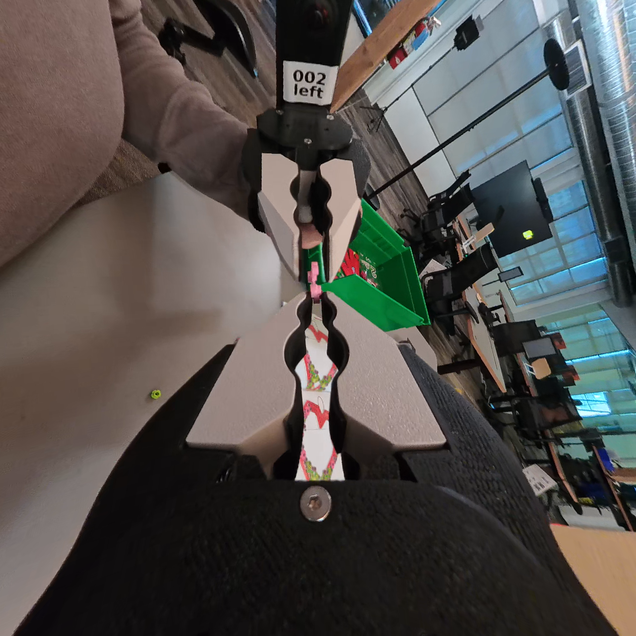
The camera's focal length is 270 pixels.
the depth at pixel [478, 254] (m)? Tell me briefly.
Answer: Approximately 2.28 meters.
the depth at pixel [619, 114] (m)? Tell me briefly.
Answer: Approximately 3.49 meters.
the depth at pixel [319, 208] (m)? Tell me briefly.
Answer: Approximately 0.20 meters.
the depth at pixel [584, 13] (m)? Tell me briefly.
Answer: Approximately 3.11 meters.
the depth at pixel [575, 488] (m)? Tell me briefly.
Answer: Approximately 3.28 meters.
the depth at pixel [452, 436] (m)? Tell me briefly.
Answer: Approximately 0.07 meters.
For this image, is pixel [99, 15] less than 0.08 meters away from the camera? Answer yes or no.
Answer: No.
Using depth, how far is pixel [452, 436] from pixel [478, 254] (m)? Tell me briefly.
Answer: Roughly 2.65 meters in a straight line.
